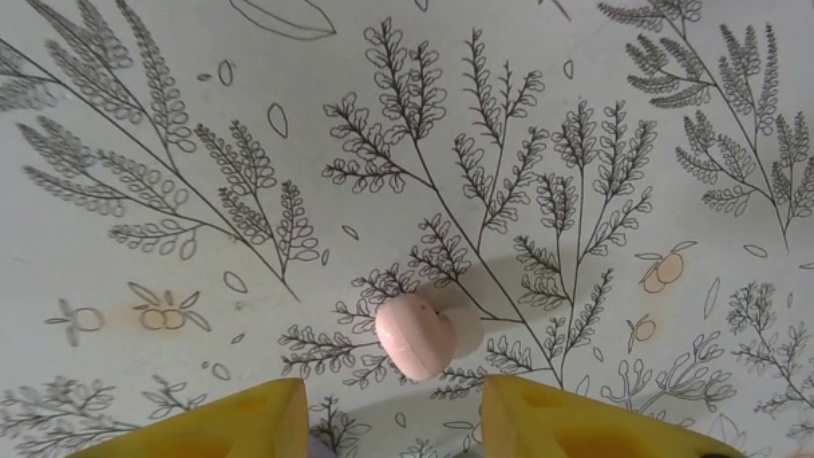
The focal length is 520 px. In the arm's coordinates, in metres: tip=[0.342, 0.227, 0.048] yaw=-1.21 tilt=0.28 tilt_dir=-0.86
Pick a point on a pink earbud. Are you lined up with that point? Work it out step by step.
Pink earbud: pixel (422, 339)
Going straight down, the gripper lands at: (356, 307)
Error right in the image ≈ 0.013 m
Error up in the image ≈ -0.004 m
Image right, in the arm's axes = (cos(yaw), sin(yaw)) = (cos(-1.21), sin(-1.21)) = (0.353, -0.936)
Image up, in the arm's axes = (-sin(yaw), cos(yaw)) = (0.936, 0.353)
Move = error right × image right + error up × image up = 0.013 × (0.353, -0.936) + (-0.004) × (0.936, 0.353) = (0.001, -0.014) m
New position = tip + move = (0.342, 0.227) + (0.001, -0.014) = (0.343, 0.213) m
Length of the move = √(0.001² + (-0.014)²) = 0.014 m
Lined up (within 0.02 m)? 0.014 < 0.02, so yes
